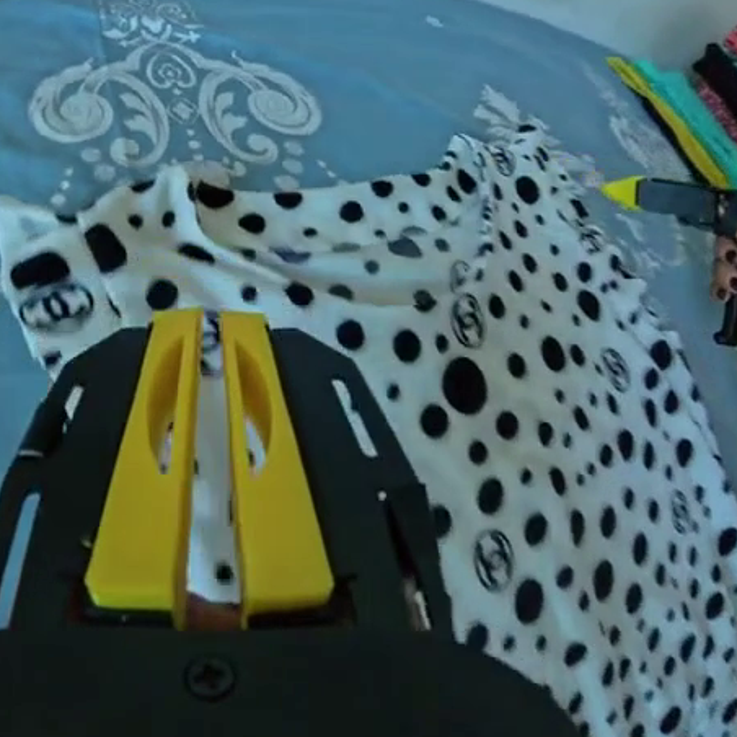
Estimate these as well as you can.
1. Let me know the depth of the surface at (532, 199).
46.1 centimetres
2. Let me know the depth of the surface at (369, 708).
5.0 centimetres
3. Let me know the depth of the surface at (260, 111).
35.6 centimetres
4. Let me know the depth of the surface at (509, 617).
28.8 centimetres
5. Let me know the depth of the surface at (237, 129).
33.8 centimetres
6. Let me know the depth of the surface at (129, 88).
30.7 centimetres
